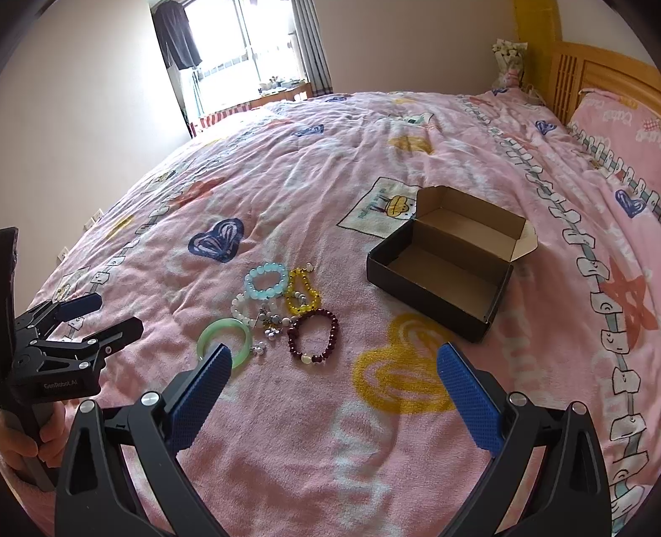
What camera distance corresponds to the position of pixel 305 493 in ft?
0.51

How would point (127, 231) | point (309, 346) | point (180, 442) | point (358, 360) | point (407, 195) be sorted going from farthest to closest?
point (127, 231) → point (407, 195) → point (309, 346) → point (358, 360) → point (180, 442)

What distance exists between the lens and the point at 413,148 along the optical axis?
57.7 cm

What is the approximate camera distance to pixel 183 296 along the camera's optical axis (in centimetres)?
35.2

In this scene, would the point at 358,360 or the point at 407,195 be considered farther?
the point at 407,195

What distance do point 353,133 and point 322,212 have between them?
422mm

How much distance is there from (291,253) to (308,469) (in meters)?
0.28

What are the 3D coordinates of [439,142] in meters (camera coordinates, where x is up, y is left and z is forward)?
(0.333, -0.286, 0.579)

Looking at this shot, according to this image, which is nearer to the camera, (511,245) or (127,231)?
(511,245)

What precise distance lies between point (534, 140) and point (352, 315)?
85.5 centimetres

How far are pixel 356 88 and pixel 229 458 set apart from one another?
84.31 inches

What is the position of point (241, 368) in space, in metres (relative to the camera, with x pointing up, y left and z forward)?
(-0.111, 0.099, 0.260)

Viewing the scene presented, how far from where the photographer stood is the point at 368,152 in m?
0.58

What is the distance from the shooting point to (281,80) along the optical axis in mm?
1948

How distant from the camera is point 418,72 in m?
1.35

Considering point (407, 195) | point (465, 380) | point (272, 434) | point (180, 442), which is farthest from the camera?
point (407, 195)

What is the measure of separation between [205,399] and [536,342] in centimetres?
30.2

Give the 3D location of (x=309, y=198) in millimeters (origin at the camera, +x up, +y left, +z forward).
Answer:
(126, 39, 455)

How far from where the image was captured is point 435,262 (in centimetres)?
31.8

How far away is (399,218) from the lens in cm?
39.0

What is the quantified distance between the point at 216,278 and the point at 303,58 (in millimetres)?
2512

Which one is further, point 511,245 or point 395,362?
point 511,245

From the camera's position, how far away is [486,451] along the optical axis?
150mm
